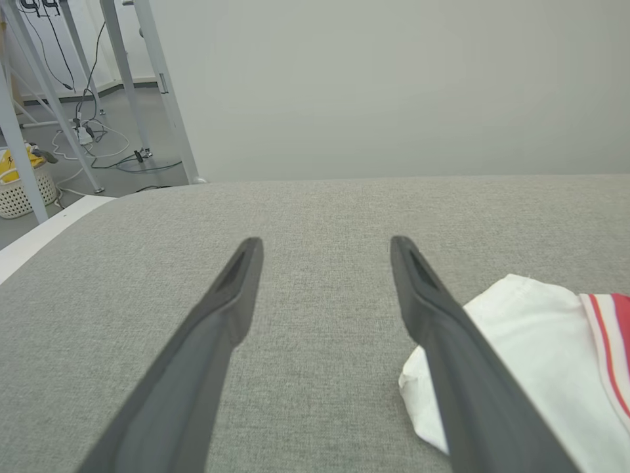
camera-to-surface at (58, 322) distance (inches): 9.5
measured distance the surface at (310, 320) to the surface at (175, 307) (inches): 4.1
depth reading for the surface at (175, 307) (inches): 9.4
the surface at (293, 110) or the surface at (104, 170) farther away: surface at (104, 170)
the surface at (186, 20) observed depth (inches): 19.9
